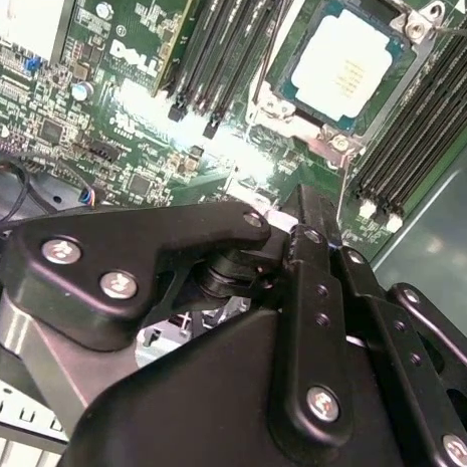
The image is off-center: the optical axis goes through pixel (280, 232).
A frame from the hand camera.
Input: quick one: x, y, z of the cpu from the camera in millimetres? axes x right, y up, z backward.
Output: (38, 90, -210)
